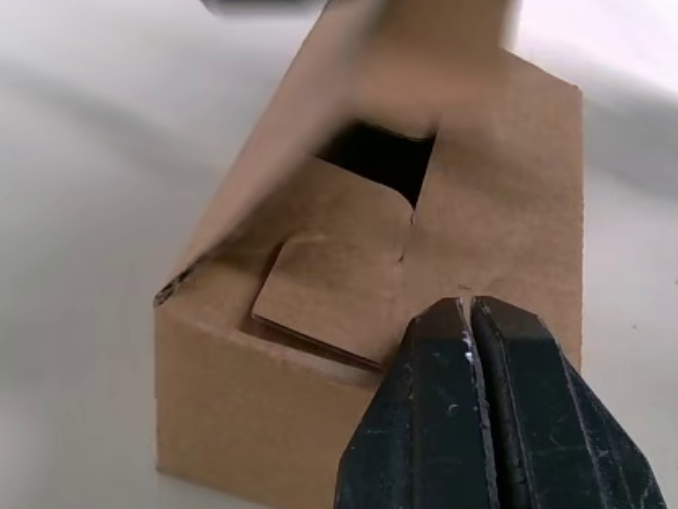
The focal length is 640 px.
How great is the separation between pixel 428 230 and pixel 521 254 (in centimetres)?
2.0

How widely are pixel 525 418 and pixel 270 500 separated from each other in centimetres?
7.7

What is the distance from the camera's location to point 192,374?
0.103 meters

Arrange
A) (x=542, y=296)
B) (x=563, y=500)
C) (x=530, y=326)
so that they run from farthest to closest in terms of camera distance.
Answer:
1. (x=542, y=296)
2. (x=530, y=326)
3. (x=563, y=500)

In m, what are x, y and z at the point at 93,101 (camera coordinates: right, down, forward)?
(-0.079, -0.050, 0.217)

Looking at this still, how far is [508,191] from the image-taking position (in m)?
0.131

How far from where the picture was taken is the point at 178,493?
13.1 cm

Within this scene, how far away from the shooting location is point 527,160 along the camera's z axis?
139 millimetres

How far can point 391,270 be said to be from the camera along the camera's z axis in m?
0.108

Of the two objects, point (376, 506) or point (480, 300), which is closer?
point (376, 506)

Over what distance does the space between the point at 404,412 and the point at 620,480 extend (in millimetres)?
22

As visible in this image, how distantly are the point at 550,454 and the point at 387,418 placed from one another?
17 mm

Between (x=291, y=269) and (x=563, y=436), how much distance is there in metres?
0.053

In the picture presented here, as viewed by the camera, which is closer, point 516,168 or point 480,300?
point 480,300

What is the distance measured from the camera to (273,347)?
3.70 inches

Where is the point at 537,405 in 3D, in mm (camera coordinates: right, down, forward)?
(21, 16, 65)

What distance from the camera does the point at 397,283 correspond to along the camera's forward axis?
0.348ft

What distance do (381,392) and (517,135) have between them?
0.092 m

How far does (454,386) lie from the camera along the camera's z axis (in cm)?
6.8

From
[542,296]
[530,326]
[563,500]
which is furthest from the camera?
[542,296]

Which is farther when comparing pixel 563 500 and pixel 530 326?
pixel 530 326

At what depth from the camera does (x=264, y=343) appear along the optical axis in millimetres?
94

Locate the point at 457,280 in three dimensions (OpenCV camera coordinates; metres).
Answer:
(0.021, 0.005, 0.112)
